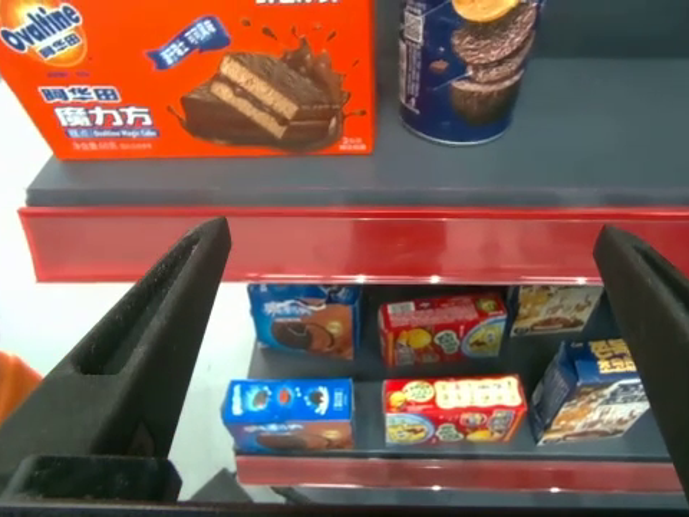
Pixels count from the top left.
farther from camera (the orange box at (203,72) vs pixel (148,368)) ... The orange box at (203,72).
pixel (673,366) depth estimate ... 8.7 cm.
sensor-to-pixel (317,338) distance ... 59.3 cm.
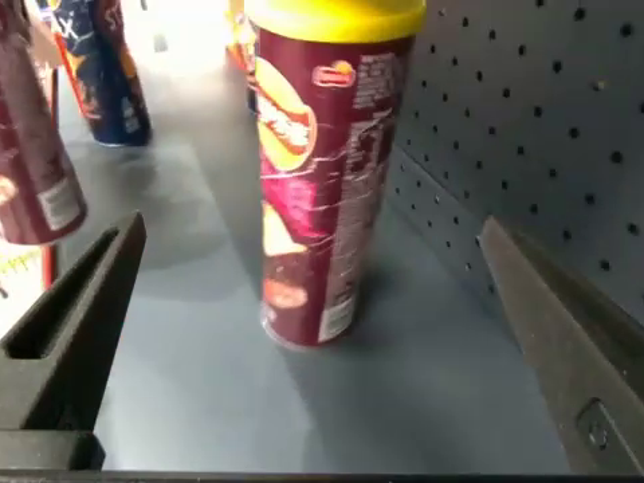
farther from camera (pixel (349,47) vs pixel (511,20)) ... Pixel (511,20).
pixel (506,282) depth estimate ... 11.5 cm.
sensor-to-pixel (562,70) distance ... 23.9 cm.
